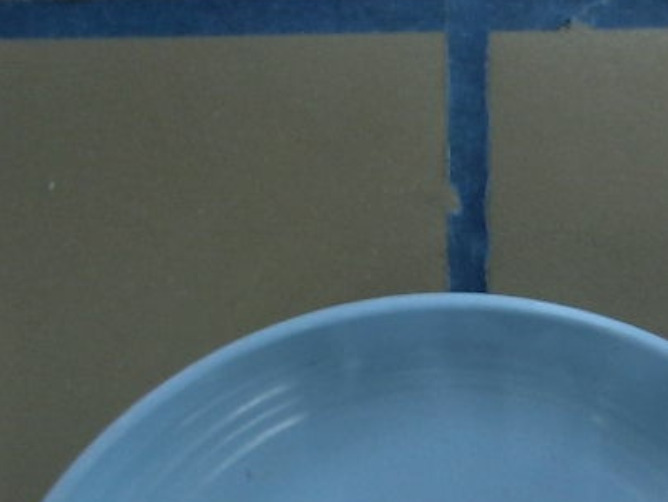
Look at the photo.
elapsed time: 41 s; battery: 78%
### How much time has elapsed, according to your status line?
41 seconds.

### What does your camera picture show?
It shows part of a round, light blue dish on a brownish-grey surface marked with strips of blue tape.

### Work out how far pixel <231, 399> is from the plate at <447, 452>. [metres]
0.048

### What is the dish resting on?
The dish is on a brownish-grey surface.

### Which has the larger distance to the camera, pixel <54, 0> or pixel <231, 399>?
pixel <54, 0>

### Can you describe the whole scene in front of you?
A shiny, light blue round dish fills the lower part of the view, partly cut off by the edges. Behind it is a plain brownish-grey surface with a strip of dark blue tape along the top and another running down towards the dish. The tape has a few torn, ragged edges.

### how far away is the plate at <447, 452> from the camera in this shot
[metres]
0.165

